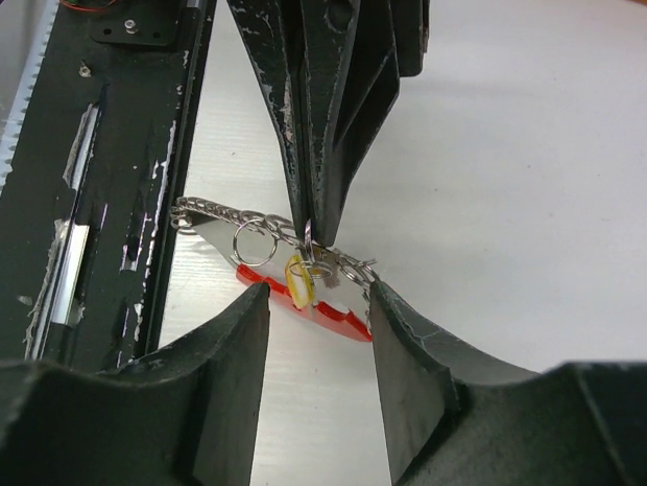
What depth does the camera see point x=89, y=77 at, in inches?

From the look of it, point x=89, y=77 is 12.8 in from the camera.

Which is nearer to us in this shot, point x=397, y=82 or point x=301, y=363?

Point x=397, y=82 and point x=301, y=363 differ in depth, and the closer of them is point x=397, y=82.

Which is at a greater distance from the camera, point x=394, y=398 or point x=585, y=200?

Of the two, point x=394, y=398 and point x=585, y=200, the farther is point x=585, y=200.

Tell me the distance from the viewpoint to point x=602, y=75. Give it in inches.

Measured from the camera, point x=602, y=75 is 14.0 in away.

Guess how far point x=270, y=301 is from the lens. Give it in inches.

Measured from the camera, point x=270, y=301 is 11.2 in away.

